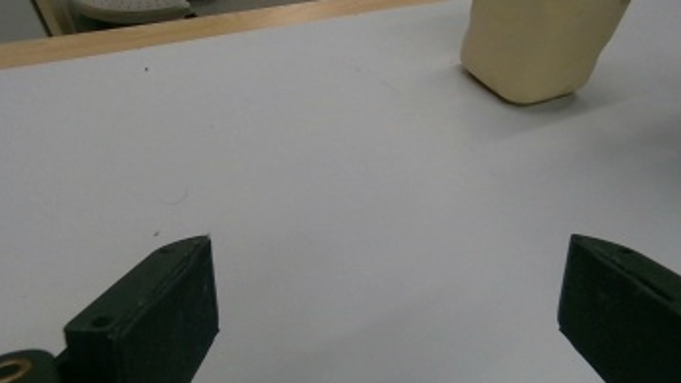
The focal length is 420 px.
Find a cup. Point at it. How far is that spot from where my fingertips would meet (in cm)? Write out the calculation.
Where the fingertips would meet: at (383, 256), depth ≈ 11.2 cm
Cup: at (536, 47), depth ≈ 27.2 cm
Forward = object depth − fingertip depth = 27.2 − 11.2 = 16.0 cm
Right of the fingertips ≈ 11.6 cm
Down from the fingertips ≈ -12.7 cm
Distance = √(forward² + right² + down²) = √(16.0² + 11.6² + (-12.7)²) = 23.5 cm
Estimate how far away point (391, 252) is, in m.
0.213
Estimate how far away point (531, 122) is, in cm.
30.0
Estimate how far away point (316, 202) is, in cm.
23.4
